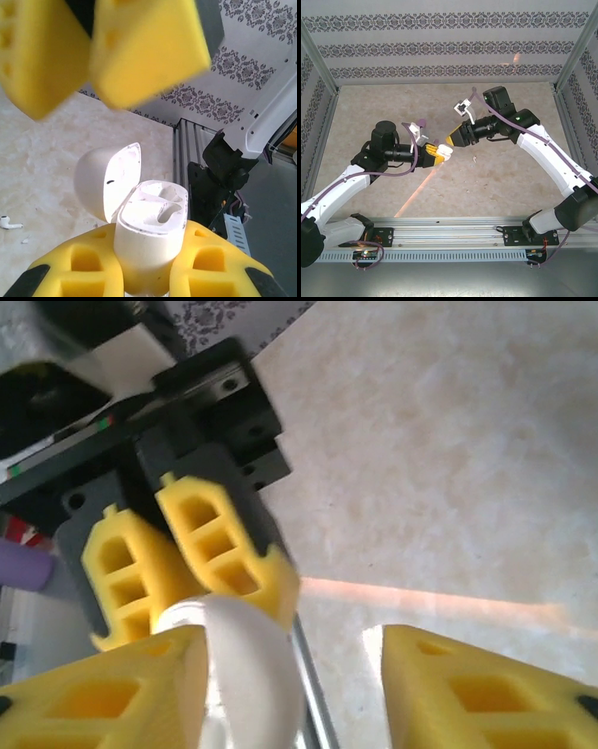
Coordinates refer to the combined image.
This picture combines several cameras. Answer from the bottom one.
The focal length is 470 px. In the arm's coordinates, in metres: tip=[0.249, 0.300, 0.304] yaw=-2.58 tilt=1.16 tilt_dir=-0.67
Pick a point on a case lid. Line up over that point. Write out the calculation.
Case lid: pixel (257, 669)
Where the gripper would land: (576, 736)
Error right in the image ≈ -0.017 m
Error up in the image ≈ -0.001 m
Image right, in the arm's axes = (cos(yaw), sin(yaw)) = (cos(-2.58), sin(-2.58)) = (-0.846, -0.533)
Image up, in the arm's axes = (-sin(yaw), cos(yaw)) = (0.533, -0.846)
Move = error right × image right + error up × image up = -0.017 × (-0.846, -0.533) + (-0.001) × (0.533, -0.846) = (0.014, 0.010) m
New position = tip + move = (0.249, 0.300) + (0.014, 0.010) = (0.263, 0.310) m
Distance to move = √(0.014² + 0.010²) = 0.017 m
Lined up before the move (within 0.02 m)? 0.017 < 0.02, so yes
